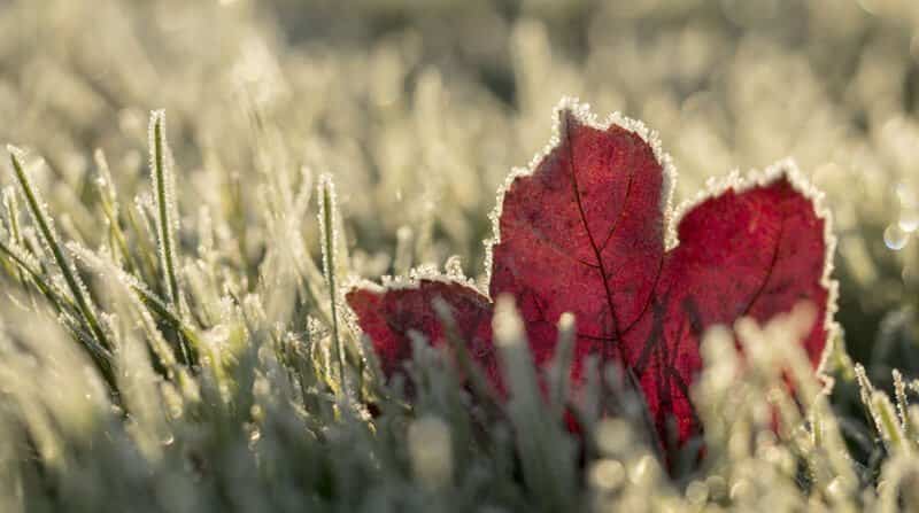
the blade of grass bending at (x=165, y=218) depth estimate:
194 mm
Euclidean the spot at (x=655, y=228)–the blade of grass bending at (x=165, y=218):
63 mm
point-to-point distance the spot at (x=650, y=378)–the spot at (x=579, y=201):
25 mm
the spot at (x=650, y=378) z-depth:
193 mm
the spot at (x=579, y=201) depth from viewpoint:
190 mm
